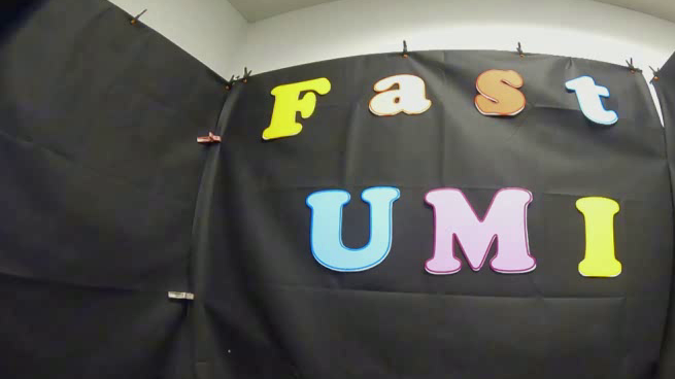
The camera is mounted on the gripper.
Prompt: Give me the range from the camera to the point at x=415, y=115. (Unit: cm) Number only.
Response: 124.4

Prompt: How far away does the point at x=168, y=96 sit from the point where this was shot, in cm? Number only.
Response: 131.4

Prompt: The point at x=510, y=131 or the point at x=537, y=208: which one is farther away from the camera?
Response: point at x=510, y=131

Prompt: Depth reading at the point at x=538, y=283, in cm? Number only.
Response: 80.8

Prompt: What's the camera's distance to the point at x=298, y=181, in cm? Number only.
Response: 124.0

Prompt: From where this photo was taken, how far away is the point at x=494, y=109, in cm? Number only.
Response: 116.4

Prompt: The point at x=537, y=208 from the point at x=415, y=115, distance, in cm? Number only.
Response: 59.8

